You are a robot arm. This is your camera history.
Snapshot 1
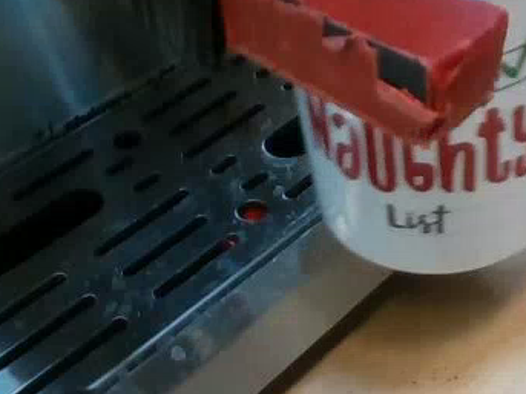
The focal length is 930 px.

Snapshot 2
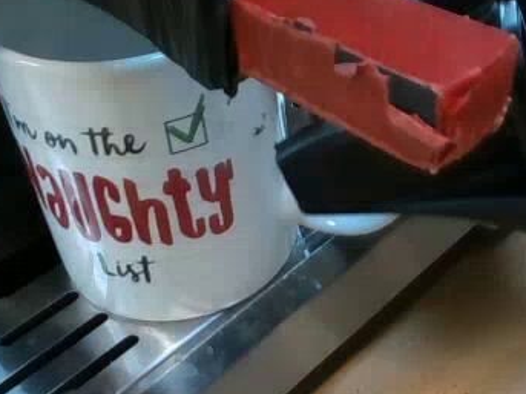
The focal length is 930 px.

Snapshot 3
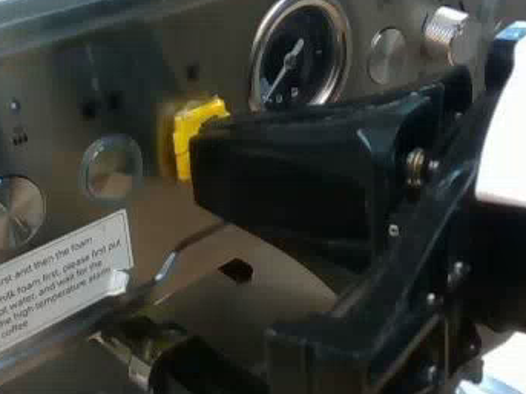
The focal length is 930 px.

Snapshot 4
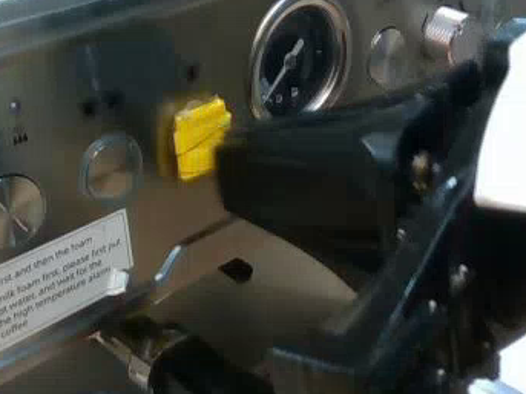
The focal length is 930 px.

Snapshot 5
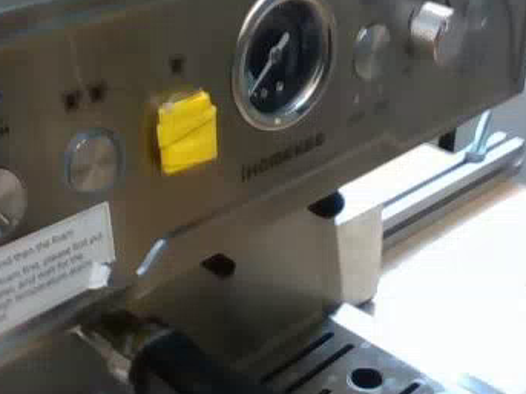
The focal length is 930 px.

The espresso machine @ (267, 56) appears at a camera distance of 289 mm.
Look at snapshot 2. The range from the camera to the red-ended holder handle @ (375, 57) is 142 mm.
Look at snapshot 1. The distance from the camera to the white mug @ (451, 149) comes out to 249 mm.
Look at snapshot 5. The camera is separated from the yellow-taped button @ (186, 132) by 262 mm.
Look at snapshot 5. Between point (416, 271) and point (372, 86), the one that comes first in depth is point (372, 86).
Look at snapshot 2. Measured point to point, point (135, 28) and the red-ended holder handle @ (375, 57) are 58 mm apart.
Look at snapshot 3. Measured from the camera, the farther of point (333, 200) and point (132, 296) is point (132, 296).
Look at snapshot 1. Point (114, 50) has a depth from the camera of 374 mm.
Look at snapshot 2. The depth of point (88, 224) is 276 mm.
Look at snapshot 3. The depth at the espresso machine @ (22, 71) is 222 mm.
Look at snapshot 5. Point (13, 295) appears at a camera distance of 246 mm.
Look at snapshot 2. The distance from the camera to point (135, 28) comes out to 181 mm.
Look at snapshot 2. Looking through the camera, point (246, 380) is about 292 mm away.
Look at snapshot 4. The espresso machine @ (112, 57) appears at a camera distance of 239 mm.
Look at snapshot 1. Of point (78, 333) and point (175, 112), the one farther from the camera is point (175, 112).
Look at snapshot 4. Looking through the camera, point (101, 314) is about 267 mm away.
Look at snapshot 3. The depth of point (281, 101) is 295 mm.
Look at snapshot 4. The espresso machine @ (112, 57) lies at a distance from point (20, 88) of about 26 mm.
